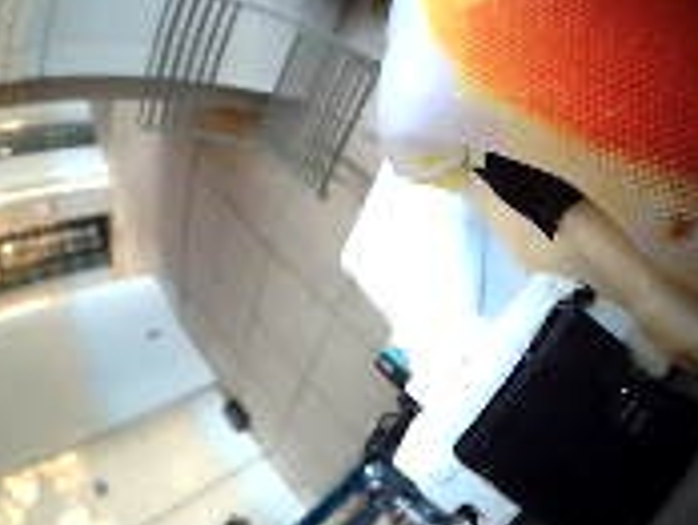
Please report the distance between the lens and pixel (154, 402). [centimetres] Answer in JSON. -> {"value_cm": 259}
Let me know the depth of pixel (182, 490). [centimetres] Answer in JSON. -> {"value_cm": 212}
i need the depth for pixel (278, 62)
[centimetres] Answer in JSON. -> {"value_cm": 116}
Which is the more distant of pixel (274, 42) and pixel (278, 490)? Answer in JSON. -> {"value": "pixel (278, 490)"}
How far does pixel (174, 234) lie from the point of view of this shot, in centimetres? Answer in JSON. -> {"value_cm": 298}
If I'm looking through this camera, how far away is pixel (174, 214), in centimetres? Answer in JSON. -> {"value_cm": 289}
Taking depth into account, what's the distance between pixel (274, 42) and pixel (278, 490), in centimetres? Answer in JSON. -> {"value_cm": 344}
